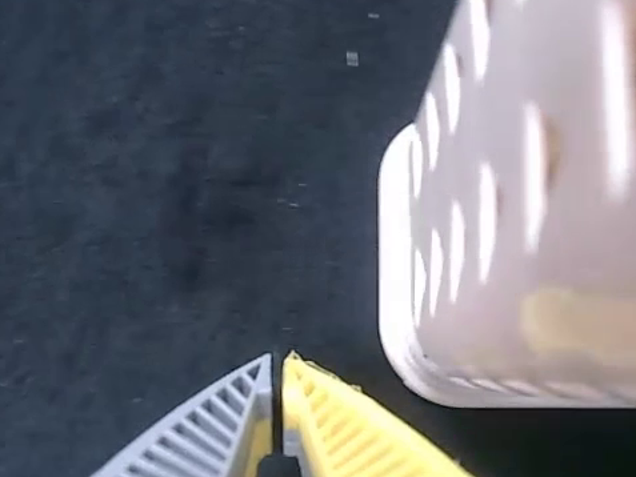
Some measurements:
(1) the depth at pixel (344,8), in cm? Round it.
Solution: 16 centimetres
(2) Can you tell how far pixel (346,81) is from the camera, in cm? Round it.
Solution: 16 centimetres
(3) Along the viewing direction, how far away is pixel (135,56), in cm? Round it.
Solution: 16 centimetres
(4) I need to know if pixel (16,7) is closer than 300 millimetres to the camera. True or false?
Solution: True
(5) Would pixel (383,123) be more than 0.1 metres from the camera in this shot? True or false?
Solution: True
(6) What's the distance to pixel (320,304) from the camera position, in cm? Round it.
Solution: 15 centimetres
